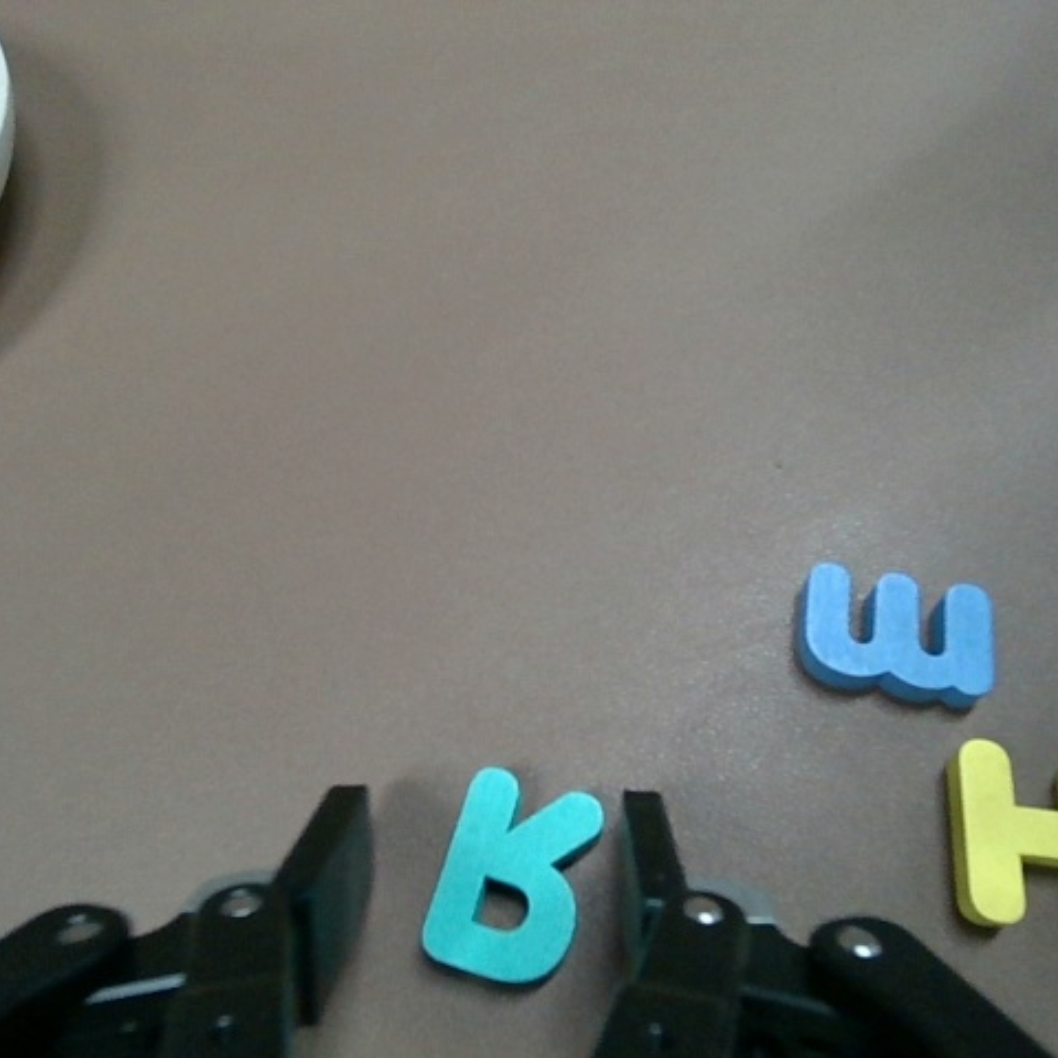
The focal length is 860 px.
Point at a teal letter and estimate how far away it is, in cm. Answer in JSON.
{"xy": [521, 858], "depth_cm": 15.4}
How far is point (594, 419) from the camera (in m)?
0.205
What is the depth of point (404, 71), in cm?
27.1
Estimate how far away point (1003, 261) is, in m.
0.223
